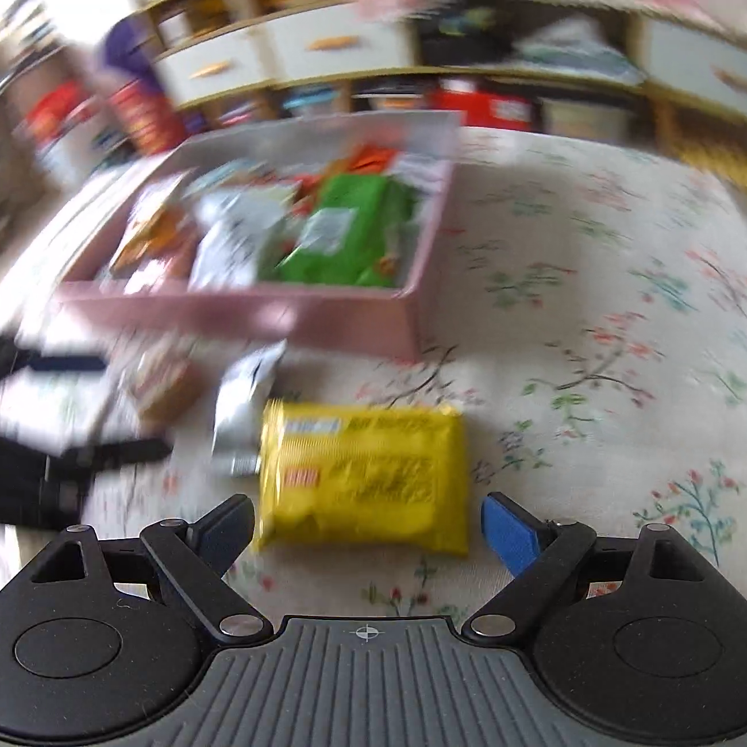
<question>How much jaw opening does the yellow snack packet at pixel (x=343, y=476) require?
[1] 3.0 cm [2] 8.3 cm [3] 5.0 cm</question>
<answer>[3] 5.0 cm</answer>
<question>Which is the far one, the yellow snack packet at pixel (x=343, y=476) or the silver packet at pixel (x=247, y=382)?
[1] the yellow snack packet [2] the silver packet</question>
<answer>[2] the silver packet</answer>
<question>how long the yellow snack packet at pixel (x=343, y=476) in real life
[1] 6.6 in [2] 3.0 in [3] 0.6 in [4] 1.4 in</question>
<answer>[2] 3.0 in</answer>
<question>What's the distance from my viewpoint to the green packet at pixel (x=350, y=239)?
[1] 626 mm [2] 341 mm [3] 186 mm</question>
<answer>[3] 186 mm</answer>
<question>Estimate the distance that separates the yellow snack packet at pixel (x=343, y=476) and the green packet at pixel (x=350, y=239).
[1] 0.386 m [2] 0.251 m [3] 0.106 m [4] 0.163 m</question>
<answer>[3] 0.106 m</answer>
